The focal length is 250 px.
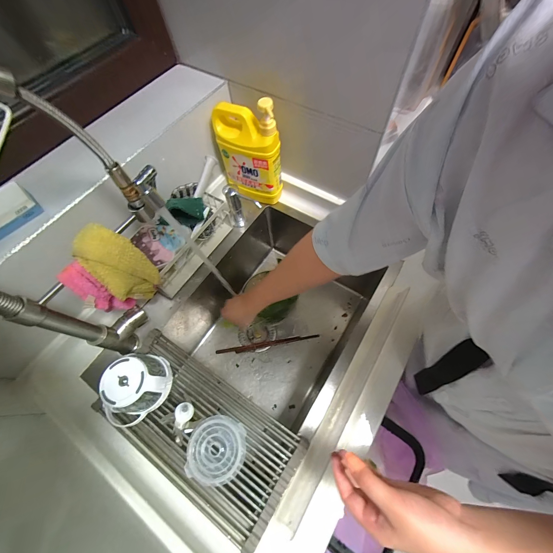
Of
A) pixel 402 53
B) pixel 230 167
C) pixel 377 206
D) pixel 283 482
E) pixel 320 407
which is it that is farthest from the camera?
pixel 230 167

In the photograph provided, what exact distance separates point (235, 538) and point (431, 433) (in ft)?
1.369

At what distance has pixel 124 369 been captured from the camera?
0.423m

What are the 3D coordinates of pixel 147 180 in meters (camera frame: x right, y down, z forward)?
(-0.181, -0.135, 0.355)

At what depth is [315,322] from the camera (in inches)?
29.28

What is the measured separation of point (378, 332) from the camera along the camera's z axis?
1.691 ft

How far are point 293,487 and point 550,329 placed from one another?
417mm

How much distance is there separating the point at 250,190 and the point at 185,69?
0.293 m

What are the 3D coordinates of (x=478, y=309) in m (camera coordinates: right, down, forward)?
(0.194, 0.032, 0.242)

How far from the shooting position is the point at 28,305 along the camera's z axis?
324 mm

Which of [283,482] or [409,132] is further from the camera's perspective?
[283,482]

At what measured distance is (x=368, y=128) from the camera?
0.440 meters

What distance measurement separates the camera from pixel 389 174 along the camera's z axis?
0.868 feet

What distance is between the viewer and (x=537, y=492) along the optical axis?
37.4 cm

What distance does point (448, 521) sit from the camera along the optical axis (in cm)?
24.5

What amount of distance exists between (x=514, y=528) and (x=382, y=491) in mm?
118

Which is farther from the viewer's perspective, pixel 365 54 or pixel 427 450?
pixel 427 450

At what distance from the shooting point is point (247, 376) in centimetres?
69.1

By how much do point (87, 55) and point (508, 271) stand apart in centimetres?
71.3

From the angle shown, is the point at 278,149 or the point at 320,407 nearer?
the point at 320,407

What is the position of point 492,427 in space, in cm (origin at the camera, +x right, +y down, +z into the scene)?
(26.2, 18.3, 30.6)

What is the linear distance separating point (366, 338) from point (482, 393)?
0.223 m

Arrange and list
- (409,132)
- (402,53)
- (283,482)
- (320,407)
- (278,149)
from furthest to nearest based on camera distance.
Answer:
(278,149) > (320,407) > (283,482) > (402,53) > (409,132)
